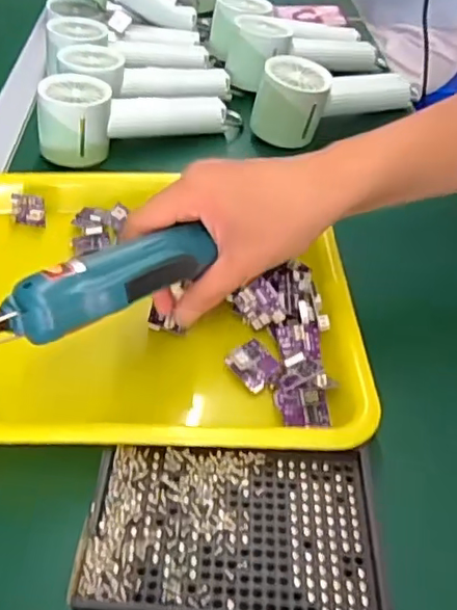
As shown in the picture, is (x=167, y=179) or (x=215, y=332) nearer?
(x=215, y=332)

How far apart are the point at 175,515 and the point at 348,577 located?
85 mm

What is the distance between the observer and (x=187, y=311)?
0.387 m

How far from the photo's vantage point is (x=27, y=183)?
479 mm

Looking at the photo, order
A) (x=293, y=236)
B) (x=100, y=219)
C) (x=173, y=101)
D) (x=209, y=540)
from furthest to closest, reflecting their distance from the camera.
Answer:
(x=173, y=101)
(x=100, y=219)
(x=293, y=236)
(x=209, y=540)

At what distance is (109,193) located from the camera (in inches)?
19.35

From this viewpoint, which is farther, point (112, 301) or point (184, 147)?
point (184, 147)

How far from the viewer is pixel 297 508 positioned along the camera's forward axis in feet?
1.018

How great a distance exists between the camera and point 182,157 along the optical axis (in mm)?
583

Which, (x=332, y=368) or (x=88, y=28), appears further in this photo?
(x=88, y=28)

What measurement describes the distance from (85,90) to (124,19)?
0.190 metres

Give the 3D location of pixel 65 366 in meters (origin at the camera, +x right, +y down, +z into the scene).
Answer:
(-0.100, 0.038, 0.375)

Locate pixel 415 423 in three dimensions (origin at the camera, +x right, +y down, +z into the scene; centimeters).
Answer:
(13.1, 8.3, 44.2)

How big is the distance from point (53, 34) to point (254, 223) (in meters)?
0.374

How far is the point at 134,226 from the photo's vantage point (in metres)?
0.359

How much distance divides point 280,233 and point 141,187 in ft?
0.586

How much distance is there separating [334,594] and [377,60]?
0.580 metres

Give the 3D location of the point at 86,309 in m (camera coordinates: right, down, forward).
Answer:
(-0.073, 0.002, 0.311)

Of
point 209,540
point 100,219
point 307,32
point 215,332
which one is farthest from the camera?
point 307,32

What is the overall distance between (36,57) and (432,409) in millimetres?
542

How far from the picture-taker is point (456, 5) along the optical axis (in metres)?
1.103

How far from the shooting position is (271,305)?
0.395 meters

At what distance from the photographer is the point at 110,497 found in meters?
0.307
